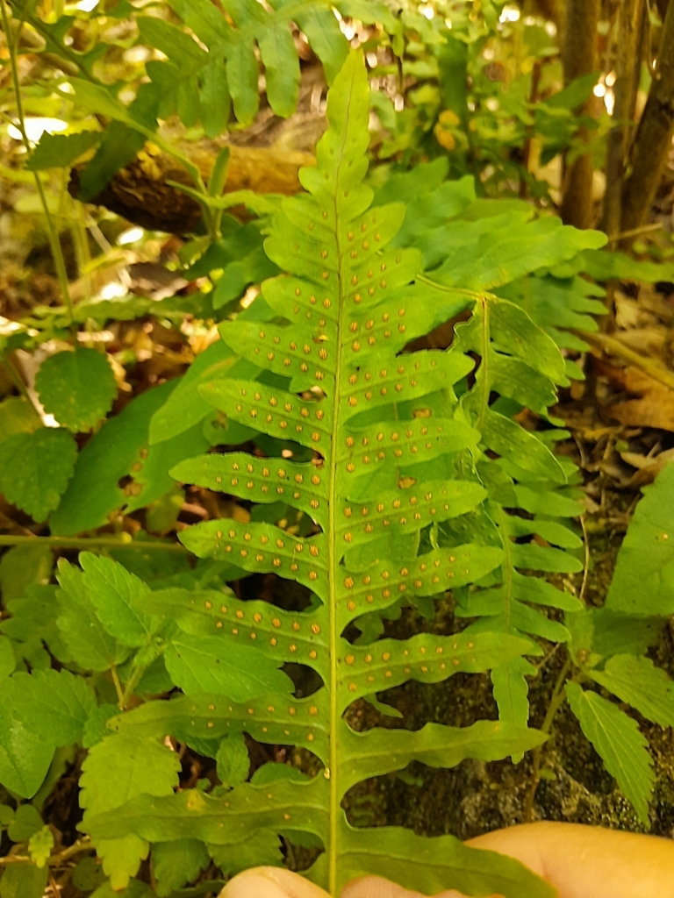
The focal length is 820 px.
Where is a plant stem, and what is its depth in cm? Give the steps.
Location: (546, 730)
Edge pixels: (526, 821), (569, 658)
Size in pixels = sqrt((569 - 526)^2 + (821 - 658)^2) = 169 px
True size: about 8.5 cm
Depth = focal length * true size / size in pixels = 820 * 8.5 / 169 = 41.2 cm
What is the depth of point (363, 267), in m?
0.330
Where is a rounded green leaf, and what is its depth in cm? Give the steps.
Location: (76, 387)
Edge pixels: (66, 352), (89, 429)
Size in pixels = sqrt((89 - 66)^2 + (429 - 352)^2) = 80 px
True size: about 4.9 cm
Depth = focal length * true size / size in pixels = 820 * 4.9 / 80 = 50.2 cm
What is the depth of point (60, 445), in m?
0.484
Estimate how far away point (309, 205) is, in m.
0.329
